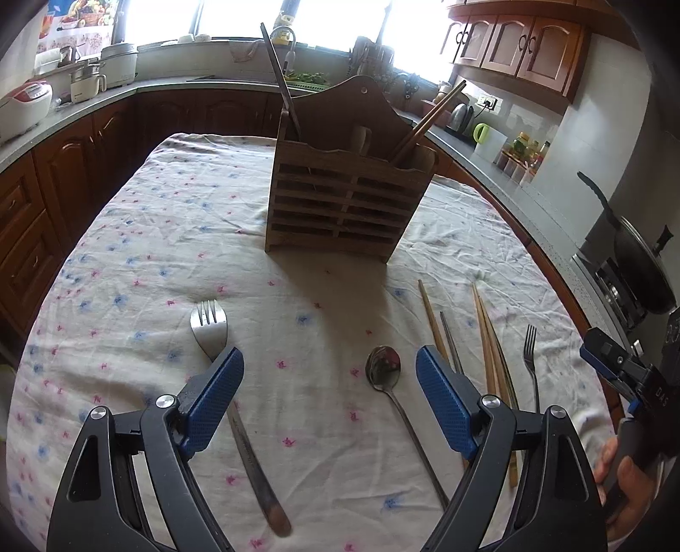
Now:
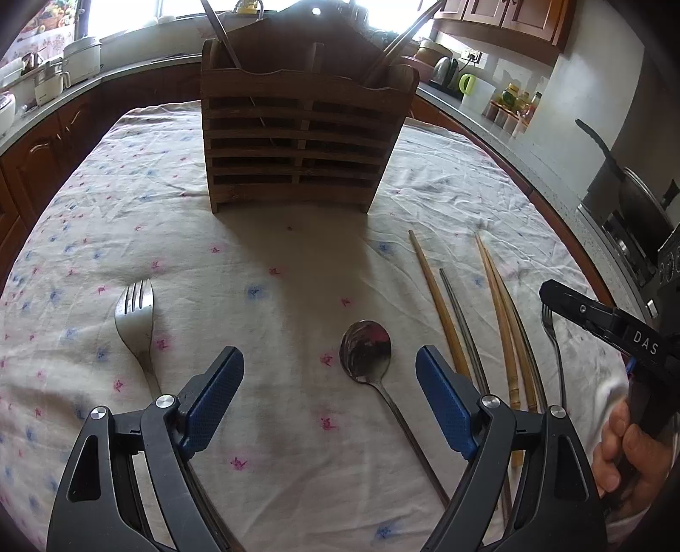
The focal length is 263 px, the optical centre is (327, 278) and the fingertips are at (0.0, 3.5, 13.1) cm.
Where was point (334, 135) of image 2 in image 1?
[370, 203]
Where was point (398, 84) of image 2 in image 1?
[421, 162]
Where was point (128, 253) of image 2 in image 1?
[194, 276]
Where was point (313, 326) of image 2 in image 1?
[346, 348]
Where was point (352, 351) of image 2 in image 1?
[374, 366]
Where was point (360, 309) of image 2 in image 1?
[379, 338]
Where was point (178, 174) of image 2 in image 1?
[232, 211]
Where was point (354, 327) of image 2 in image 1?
[375, 350]
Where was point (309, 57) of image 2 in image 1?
[355, 135]
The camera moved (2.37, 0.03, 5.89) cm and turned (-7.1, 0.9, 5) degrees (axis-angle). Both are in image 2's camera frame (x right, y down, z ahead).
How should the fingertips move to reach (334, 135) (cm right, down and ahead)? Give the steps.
In image 1: (370, 203)
Lens distortion: too large to triangulate
Depth by eye ≈ 16.7 cm
Right of the camera ≈ 0.5 cm
Down from the camera ≈ -10.2 cm
Offset = (right, down, depth) − fingertips = (0.5, -10.2, 16.7) − (0.0, 3.5, 13.1) = (0.5, -13.7, 3.6) cm
Between the fingers? no
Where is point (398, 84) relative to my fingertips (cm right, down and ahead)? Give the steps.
In image 1: (421, 162)
Lens distortion: too large to triangulate
Depth by eye ≈ 15.2 cm
Right of the camera ≈ 5.3 cm
Down from the camera ≈ -14.6 cm
Offset = (right, down, depth) − fingertips = (5.3, -14.6, 15.2) − (0.0, 3.5, 13.1) = (5.3, -18.1, 2.1) cm
Between the fingers? no
